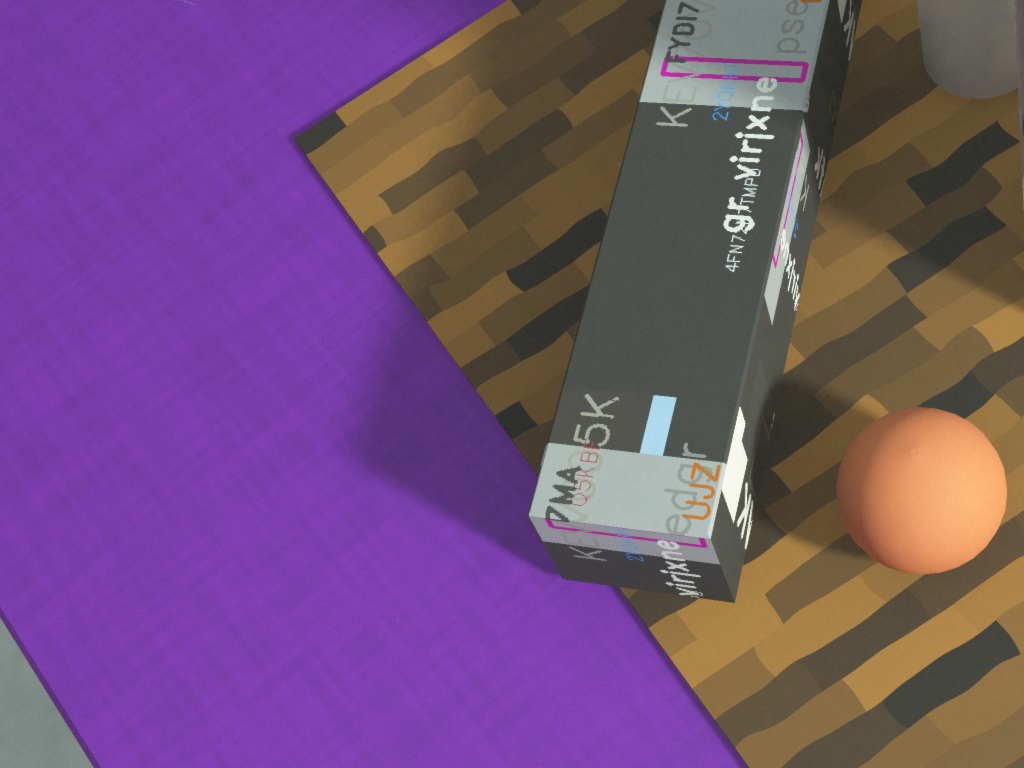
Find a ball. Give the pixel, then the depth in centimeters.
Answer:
(921, 491), 44.5 centimeters

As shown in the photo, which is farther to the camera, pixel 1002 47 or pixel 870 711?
pixel 1002 47

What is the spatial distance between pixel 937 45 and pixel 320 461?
20.3 centimetres

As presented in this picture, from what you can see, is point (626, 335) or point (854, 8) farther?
point (854, 8)

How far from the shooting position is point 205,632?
520mm

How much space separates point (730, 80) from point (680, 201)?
40 mm

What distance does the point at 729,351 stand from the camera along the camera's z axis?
474mm

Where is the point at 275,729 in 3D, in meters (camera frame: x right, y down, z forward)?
(-0.061, 0.089, 0.501)

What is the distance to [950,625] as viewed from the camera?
1.534 feet

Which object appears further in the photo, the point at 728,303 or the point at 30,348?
the point at 30,348

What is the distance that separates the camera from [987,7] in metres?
0.51

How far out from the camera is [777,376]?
505 millimetres

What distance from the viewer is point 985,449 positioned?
0.45m

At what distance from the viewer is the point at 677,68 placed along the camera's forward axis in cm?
52.1

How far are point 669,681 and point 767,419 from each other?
0.236 ft

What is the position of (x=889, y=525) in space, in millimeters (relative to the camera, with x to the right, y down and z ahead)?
(87, 33, 450)

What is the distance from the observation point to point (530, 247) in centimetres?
55.3

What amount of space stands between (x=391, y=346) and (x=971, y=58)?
17.8 centimetres
